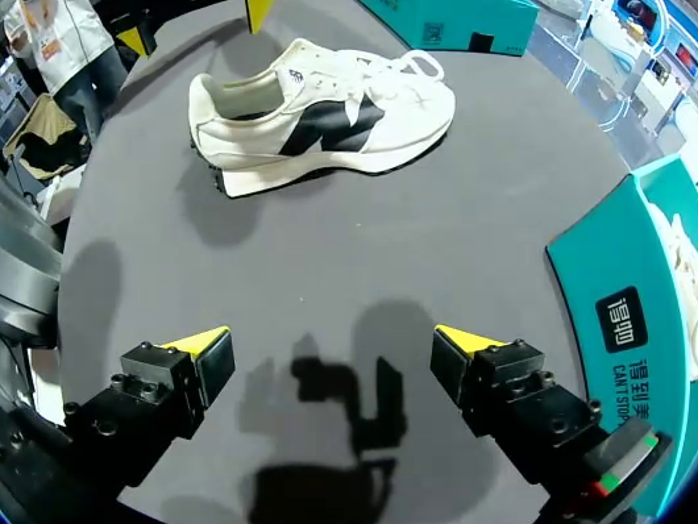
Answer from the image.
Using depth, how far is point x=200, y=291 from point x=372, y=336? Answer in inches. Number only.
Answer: 6.4
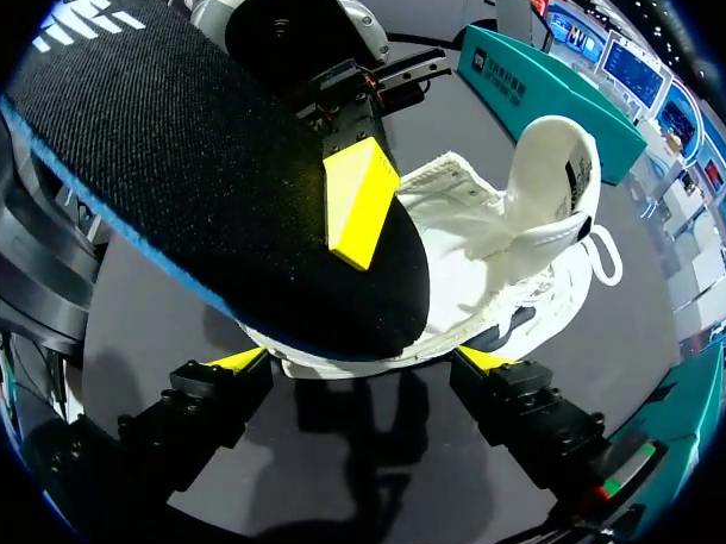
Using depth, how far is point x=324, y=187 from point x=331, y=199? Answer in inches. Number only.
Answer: 0.2
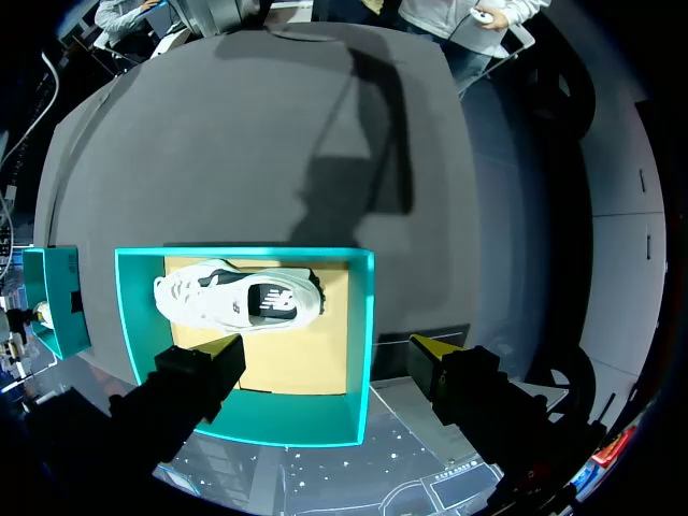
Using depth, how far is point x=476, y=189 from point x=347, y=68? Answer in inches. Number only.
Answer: 15.4
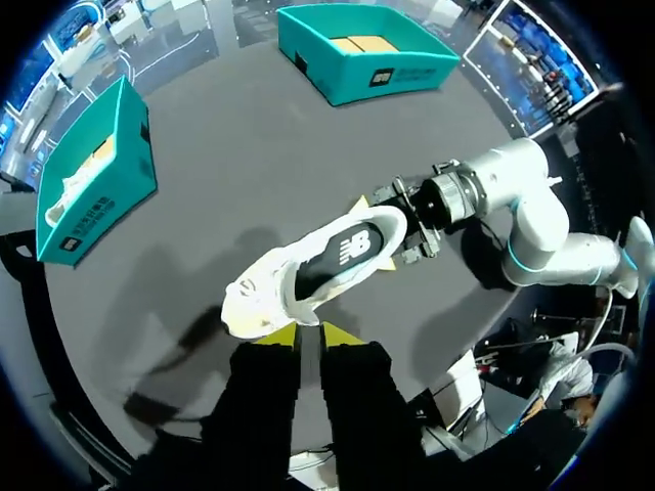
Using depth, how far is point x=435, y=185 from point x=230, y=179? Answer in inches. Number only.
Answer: 12.8
